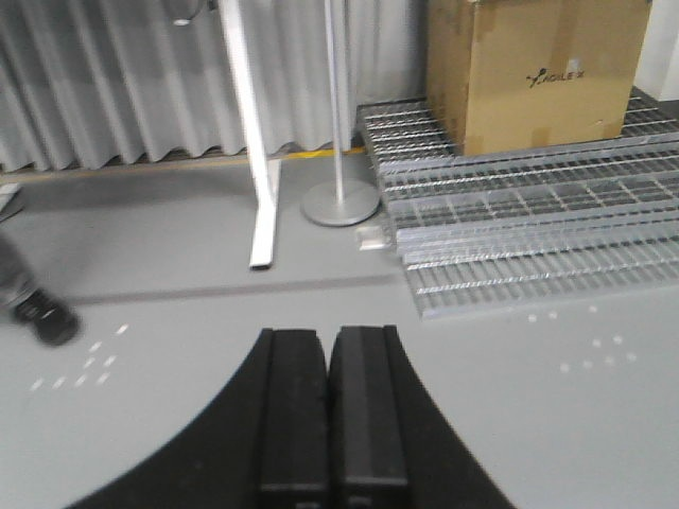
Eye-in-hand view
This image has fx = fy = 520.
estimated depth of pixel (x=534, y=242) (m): 1.5
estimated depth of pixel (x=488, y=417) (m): 1.1
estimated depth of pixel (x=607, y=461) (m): 1.0
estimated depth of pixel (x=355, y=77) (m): 2.1
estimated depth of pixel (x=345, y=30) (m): 1.9
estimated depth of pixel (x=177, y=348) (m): 1.3
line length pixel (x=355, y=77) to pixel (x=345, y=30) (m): 0.2
